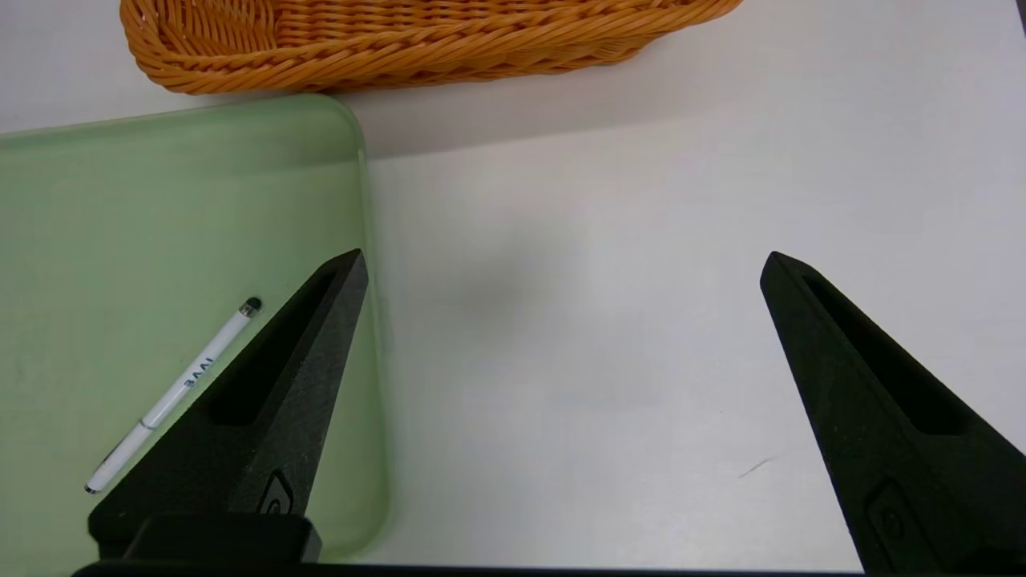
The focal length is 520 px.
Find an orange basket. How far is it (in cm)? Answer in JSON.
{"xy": [385, 48], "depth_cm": 23.9}
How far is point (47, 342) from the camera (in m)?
0.308
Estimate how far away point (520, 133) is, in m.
0.320
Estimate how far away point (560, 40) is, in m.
0.241
